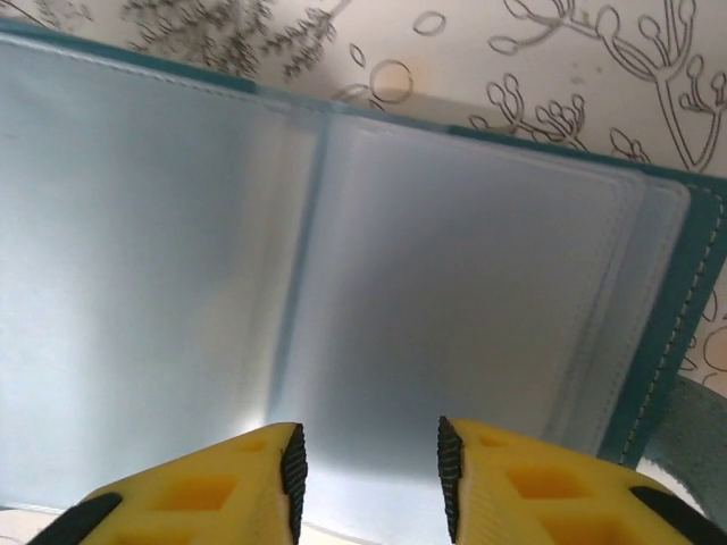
Compare the depth of the spot at pixel (124, 492) and the spot at pixel (161, 274); which is closer to the camera?
=> The spot at pixel (124, 492) is in front.
I'd like to know the distance between the spot at pixel (161, 274) and the spot at pixel (124, 492). I need it in millimeters.
=> About 42 millimeters, straight-line.
Find the depth of the spot at pixel (577, 338). I need it in millimeters.
=> It's roughly 93 millimeters from the lens.
What distance is the spot at pixel (629, 402) from the camera at in millimeters?
=> The camera is 95 millimeters from the spot at pixel (629, 402).
Give me the range from the camera to the spot at pixel (406, 282). I need it in millimeters.
=> Roughly 94 millimeters.
dist the spot at pixel (151, 432) to the spot at pixel (629, 402) in millimeters?
=> That's roughly 106 millimeters.
